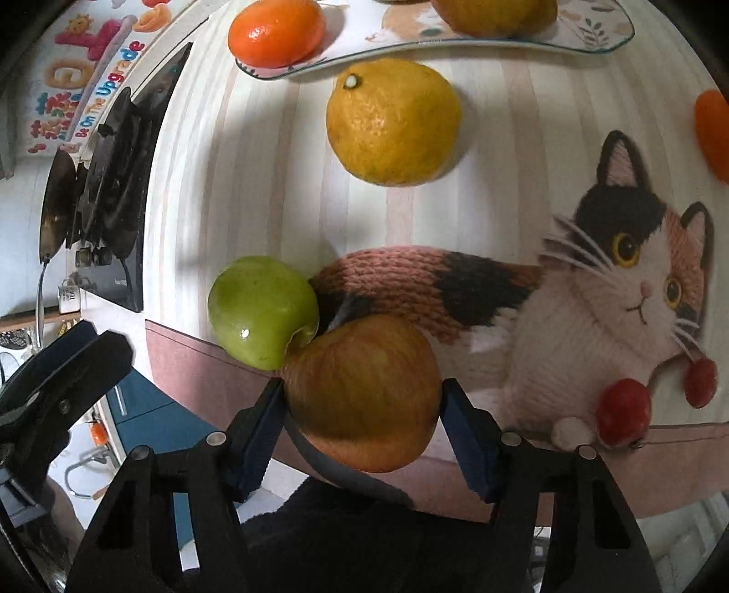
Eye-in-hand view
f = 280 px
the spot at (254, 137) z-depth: 164mm
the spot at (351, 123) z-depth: 83mm
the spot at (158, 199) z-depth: 230mm
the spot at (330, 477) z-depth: 170mm
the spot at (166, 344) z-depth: 244mm
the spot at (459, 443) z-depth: 87mm
